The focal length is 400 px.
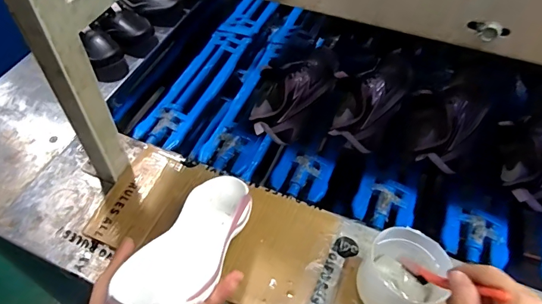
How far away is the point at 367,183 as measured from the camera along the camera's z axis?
0.68 meters

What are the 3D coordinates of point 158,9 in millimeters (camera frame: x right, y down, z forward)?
(-246, -312, 854)

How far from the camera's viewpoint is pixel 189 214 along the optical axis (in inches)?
20.52

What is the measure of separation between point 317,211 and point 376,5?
12.38 inches

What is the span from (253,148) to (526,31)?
454 millimetres

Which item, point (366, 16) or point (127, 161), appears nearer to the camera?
point (366, 16)

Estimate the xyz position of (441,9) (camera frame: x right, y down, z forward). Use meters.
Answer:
(0.149, -0.126, 0.362)

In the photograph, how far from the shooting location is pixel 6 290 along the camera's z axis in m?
1.18

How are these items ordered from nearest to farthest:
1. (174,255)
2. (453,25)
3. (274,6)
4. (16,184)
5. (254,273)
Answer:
(453,25)
(174,255)
(254,273)
(16,184)
(274,6)

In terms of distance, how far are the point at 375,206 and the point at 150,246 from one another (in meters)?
0.36

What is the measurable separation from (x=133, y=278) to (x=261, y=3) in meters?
0.77

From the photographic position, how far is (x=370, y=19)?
389 millimetres

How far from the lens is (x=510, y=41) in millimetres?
360

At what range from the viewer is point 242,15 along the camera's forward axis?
980 millimetres

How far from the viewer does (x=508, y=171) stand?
0.64 metres

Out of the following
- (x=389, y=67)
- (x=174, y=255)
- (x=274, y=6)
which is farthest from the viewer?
(x=274, y=6)

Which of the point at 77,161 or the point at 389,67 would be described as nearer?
the point at 77,161

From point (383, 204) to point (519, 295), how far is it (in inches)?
13.31

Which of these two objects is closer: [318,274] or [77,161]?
[318,274]

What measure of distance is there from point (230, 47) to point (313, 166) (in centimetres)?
37.1

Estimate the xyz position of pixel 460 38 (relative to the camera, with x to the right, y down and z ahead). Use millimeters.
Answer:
(171, -103, 372)

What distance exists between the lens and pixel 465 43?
0.37 meters

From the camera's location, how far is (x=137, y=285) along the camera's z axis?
41.0cm
